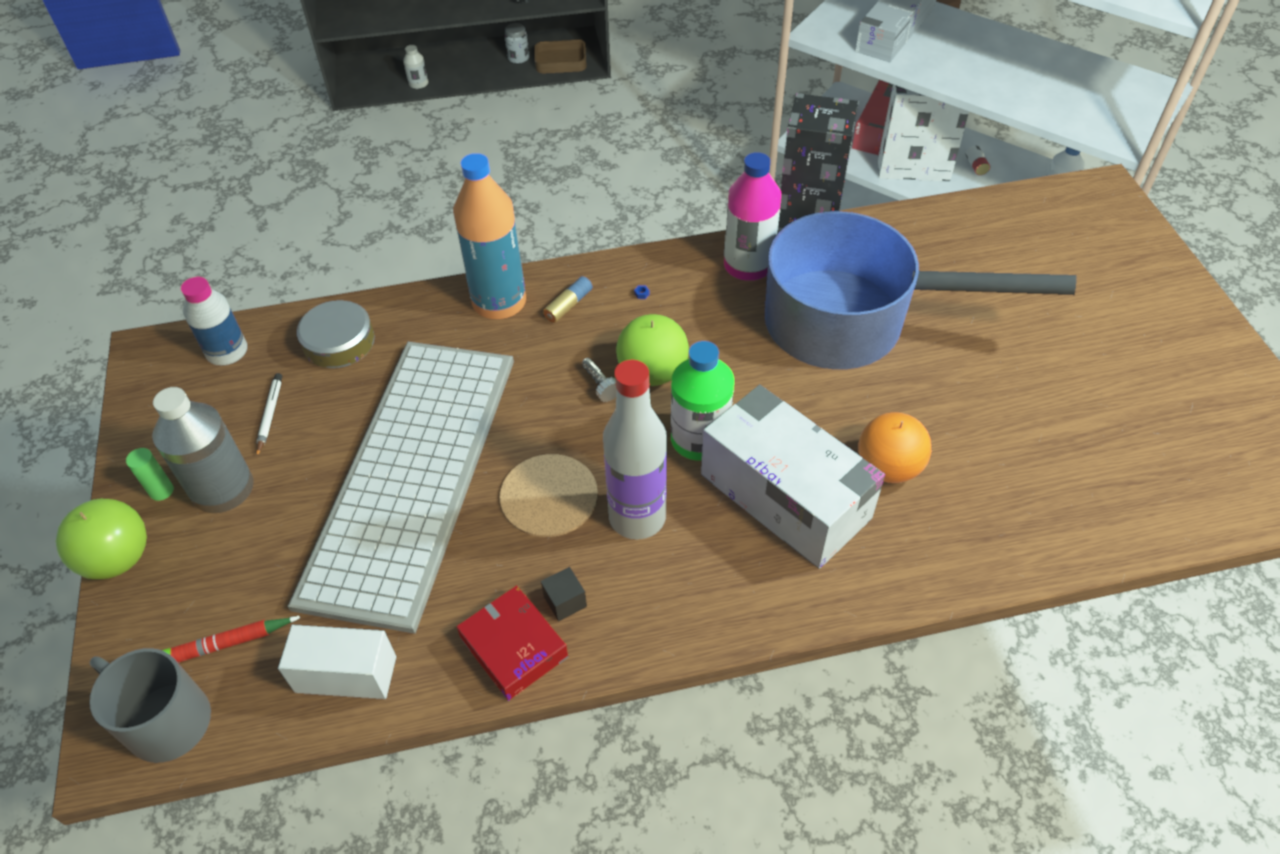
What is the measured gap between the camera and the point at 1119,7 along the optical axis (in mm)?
1677

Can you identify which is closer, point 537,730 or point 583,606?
point 583,606

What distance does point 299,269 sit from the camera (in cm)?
248.1

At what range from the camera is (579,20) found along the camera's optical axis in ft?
10.055

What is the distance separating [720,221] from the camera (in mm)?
2558

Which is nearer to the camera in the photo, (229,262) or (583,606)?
(583,606)

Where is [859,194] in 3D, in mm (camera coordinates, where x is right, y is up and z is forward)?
(548, 581, 2586)

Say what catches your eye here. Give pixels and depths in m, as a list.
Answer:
- bottle [635, 457]: 0.963 m

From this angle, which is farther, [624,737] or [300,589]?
[624,737]

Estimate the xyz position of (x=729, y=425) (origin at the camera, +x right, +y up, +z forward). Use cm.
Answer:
(9.2, 0.2, 106.1)

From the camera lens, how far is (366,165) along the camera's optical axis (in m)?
2.716

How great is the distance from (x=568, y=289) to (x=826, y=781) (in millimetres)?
961

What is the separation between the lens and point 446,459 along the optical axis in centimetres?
112.5

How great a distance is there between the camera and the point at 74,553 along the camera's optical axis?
1.005m

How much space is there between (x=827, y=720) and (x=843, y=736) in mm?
37

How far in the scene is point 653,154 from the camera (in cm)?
272.3

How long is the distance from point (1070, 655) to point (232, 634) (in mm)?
1447

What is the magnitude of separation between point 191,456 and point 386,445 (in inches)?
7.84
